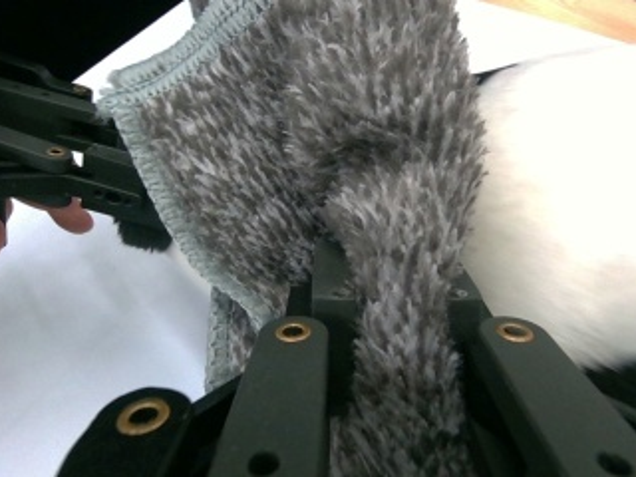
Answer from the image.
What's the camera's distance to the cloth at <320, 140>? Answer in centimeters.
9.0 centimeters

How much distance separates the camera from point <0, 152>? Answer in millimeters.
143 millimeters

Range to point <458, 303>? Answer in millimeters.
76 millimeters

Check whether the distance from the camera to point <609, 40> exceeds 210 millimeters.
yes

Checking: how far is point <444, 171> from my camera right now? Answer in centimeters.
7.9 centimeters

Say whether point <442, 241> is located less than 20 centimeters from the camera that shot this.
yes

